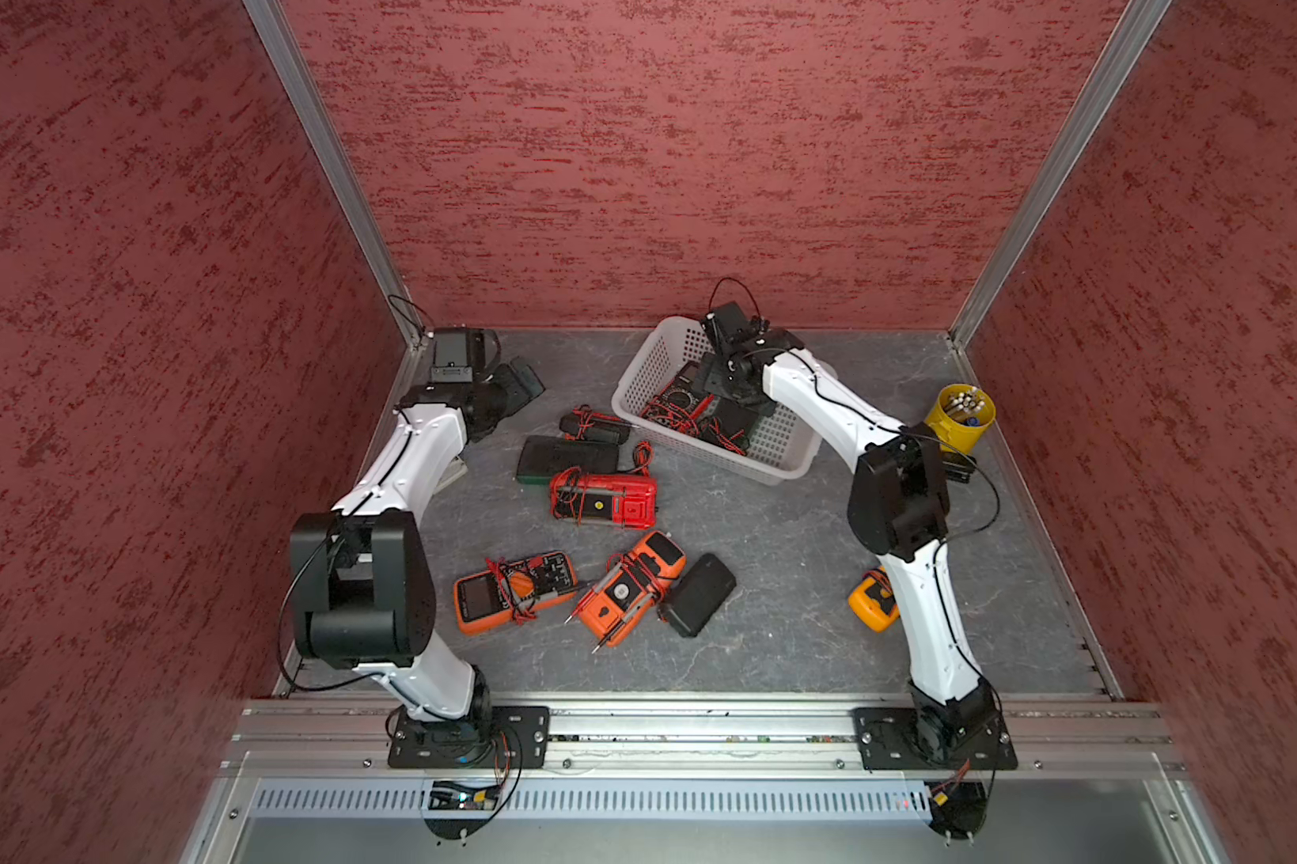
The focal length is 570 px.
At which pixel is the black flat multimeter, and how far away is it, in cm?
(702, 589), 85.6 cm
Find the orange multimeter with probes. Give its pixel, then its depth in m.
(631, 583), 0.845 m
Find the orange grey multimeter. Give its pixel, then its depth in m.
(496, 596), 0.829 m
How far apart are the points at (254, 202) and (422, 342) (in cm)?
48.1
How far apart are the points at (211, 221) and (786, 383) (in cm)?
73.7
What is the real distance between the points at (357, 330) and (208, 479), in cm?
40.9
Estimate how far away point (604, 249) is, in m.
1.106
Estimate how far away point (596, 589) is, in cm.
84.0
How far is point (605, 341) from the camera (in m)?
1.227
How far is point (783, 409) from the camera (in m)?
1.097
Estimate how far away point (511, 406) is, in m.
0.827
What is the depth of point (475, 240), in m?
1.092
